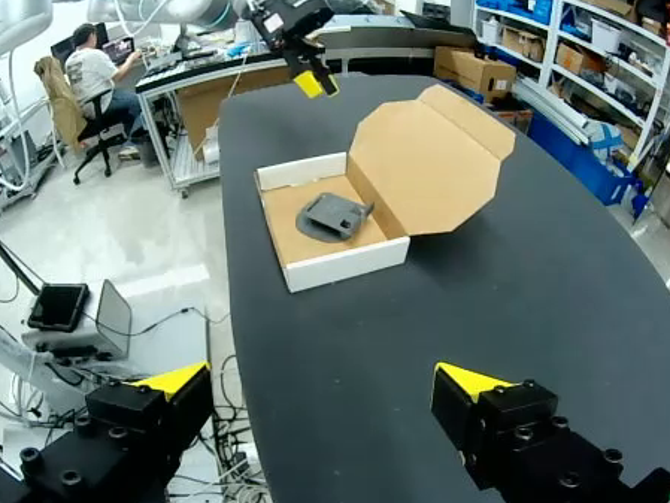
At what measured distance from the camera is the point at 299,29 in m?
0.390

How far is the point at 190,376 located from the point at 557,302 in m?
0.414

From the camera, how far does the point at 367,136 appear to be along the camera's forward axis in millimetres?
451

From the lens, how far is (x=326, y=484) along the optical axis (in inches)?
8.39

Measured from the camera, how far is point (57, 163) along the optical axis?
7.328 feet

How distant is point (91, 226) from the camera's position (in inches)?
60.20

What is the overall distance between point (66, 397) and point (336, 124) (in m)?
1.150

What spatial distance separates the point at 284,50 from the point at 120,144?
8.474ft

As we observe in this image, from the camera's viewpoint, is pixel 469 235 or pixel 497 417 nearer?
pixel 497 417

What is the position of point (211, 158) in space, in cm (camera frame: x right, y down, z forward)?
(-70.9, -53.5, 165.6)

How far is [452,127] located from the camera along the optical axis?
0.378 m

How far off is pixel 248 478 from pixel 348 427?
2.318ft

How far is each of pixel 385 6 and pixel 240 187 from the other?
3372mm

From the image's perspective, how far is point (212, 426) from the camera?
80.0 cm

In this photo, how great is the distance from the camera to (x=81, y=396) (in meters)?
0.710

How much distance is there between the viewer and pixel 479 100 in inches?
69.44

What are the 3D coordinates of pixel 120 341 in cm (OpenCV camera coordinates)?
(-74.8, 31.8, 88.1)

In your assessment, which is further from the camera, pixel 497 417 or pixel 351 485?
pixel 351 485

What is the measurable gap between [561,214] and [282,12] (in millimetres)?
566

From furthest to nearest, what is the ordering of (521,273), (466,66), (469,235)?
(466,66), (469,235), (521,273)

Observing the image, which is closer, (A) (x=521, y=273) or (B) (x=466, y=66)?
(A) (x=521, y=273)

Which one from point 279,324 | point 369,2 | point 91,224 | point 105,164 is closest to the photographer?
point 279,324

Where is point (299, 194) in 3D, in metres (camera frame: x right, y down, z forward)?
(-0.053, -0.085, 0.463)
